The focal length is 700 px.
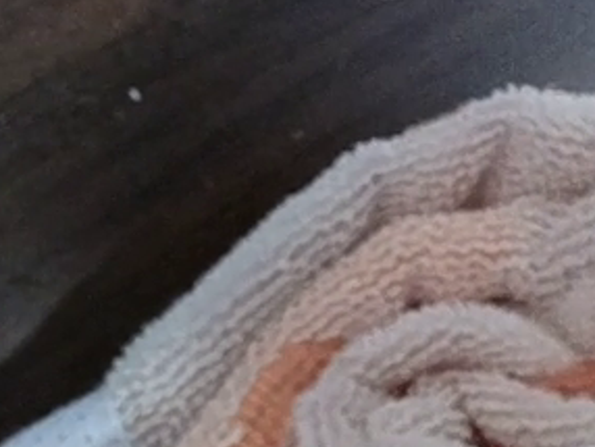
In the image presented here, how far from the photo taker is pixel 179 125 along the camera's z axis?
0.272 feet

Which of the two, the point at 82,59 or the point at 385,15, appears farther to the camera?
the point at 385,15

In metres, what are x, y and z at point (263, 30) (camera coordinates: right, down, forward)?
(-0.004, -0.025, 0.089)

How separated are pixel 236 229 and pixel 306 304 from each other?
1.7cm

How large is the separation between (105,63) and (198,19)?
0.044ft

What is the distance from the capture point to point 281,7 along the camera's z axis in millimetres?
90

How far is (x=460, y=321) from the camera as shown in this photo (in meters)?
0.070

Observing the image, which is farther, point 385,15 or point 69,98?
point 385,15

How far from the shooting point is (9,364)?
7.2 cm

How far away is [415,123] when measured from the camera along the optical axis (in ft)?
0.340

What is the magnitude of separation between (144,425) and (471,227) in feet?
0.135

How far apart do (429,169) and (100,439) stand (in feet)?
0.156

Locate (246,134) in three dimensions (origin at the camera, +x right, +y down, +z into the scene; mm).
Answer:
(-6, -11, 88)

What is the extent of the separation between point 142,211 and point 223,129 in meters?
0.015

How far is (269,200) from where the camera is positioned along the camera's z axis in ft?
0.297

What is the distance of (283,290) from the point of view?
0.076 metres

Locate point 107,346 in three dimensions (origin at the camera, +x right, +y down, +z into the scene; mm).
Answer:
(-22, 14, 79)

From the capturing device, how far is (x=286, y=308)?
0.249 ft

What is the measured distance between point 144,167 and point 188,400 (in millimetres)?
28

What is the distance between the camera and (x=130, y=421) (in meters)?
0.067
